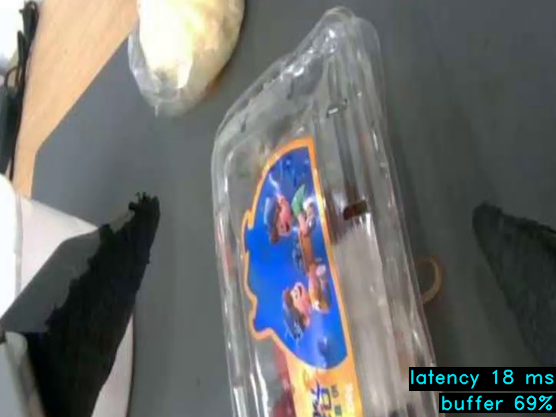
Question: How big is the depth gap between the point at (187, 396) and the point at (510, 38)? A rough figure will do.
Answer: From the viewpoint, the point at (187, 396) is farther than the point at (510, 38) by approximately 10 cm.

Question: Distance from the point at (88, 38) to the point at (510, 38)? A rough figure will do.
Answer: The actual distance between the point at (510, 38) and the point at (88, 38) is close to 51 cm.

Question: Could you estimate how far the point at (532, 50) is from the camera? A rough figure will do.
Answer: In this image, the depth of the point at (532, 50) is roughly 15 cm.

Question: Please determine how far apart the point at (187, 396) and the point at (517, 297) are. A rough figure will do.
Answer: Measured in 3D, the distance from the point at (187, 396) to the point at (517, 297) is 21 cm.

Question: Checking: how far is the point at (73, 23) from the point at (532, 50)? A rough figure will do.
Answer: Going straight from the point at (73, 23) to the point at (532, 50) covers 60 cm.

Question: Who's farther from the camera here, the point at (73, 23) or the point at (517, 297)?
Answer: Comparing the point at (517, 297) and the point at (73, 23), the more distant object is the point at (73, 23).

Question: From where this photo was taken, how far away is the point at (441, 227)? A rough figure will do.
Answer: The camera sees the point at (441, 227) at a depth of 16 cm.

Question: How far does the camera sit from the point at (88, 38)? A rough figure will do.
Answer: The picture puts the point at (88, 38) at a depth of 50 cm.

